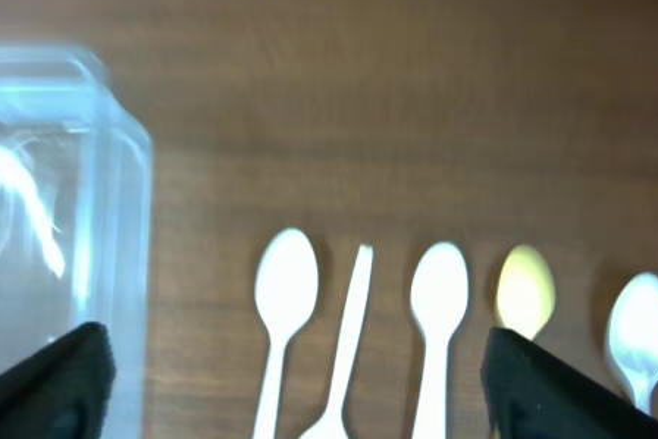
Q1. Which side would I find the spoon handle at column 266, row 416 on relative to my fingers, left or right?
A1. Should be left.

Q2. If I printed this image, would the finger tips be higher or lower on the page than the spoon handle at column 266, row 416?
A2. In the image, the finger tips appear higher than the spoon handle at column 266, row 416.

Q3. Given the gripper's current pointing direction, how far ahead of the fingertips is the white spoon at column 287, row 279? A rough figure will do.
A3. Approximately 7in.

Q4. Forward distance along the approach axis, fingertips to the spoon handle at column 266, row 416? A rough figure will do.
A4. I'd say 5in.

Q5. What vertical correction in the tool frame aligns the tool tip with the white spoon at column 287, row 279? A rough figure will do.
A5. It's 4in down in the gripper's frame.

